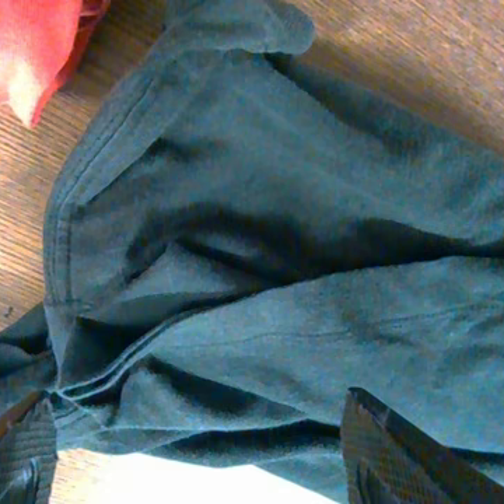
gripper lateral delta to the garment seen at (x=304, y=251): right 4 centimetres
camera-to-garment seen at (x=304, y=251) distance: 18 centimetres
